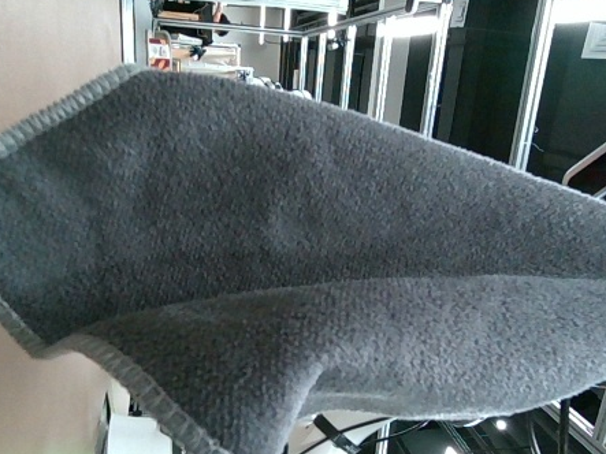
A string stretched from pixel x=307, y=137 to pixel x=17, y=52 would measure 395mm.
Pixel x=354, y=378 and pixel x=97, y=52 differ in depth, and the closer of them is pixel x=354, y=378.
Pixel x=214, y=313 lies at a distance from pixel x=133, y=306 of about 24mm.
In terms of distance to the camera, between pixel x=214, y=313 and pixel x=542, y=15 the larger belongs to pixel x=542, y=15.
